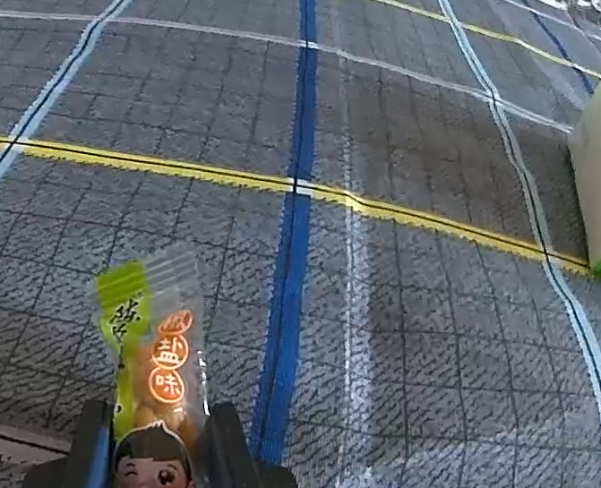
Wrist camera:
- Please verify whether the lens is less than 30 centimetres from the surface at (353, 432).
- yes
